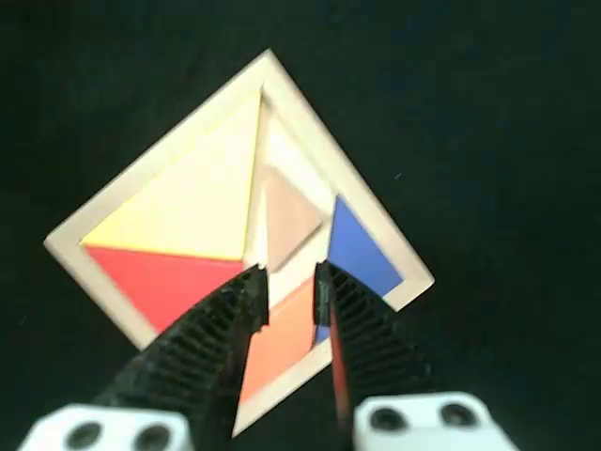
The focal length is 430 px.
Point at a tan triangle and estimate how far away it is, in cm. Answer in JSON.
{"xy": [287, 217], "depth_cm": 19.0}
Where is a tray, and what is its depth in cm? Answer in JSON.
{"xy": [155, 155], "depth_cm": 18.0}
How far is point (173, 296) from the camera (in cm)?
19.2
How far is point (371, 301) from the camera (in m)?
0.112
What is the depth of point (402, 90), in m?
0.182
